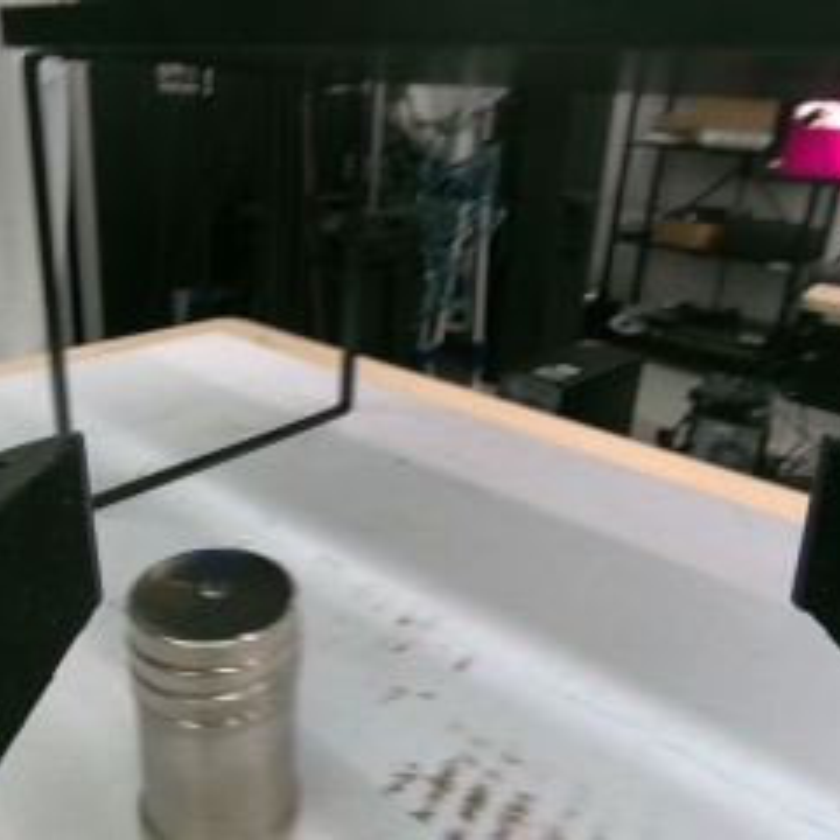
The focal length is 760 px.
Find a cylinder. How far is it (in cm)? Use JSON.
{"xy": [211, 610], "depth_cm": 17.3}
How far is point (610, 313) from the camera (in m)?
3.261
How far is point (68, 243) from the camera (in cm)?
184.0
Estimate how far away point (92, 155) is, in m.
1.826
